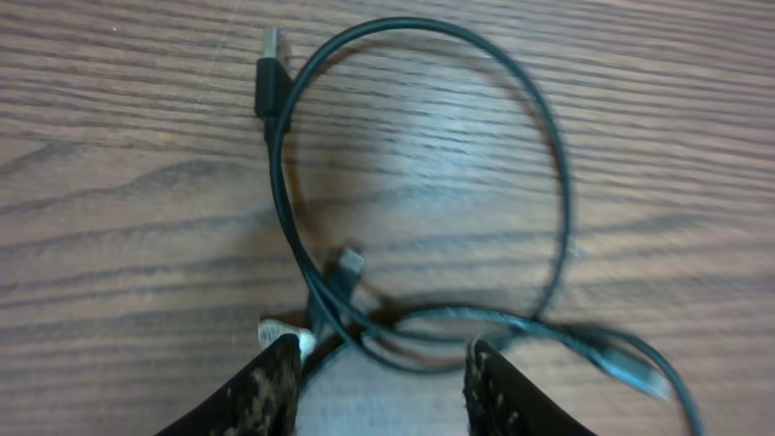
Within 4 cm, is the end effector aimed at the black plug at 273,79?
Nope.

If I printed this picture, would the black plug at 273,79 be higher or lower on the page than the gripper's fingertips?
Higher.

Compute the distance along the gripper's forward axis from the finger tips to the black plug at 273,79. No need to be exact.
Approx. 7 cm.

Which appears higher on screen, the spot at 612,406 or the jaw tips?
The jaw tips.

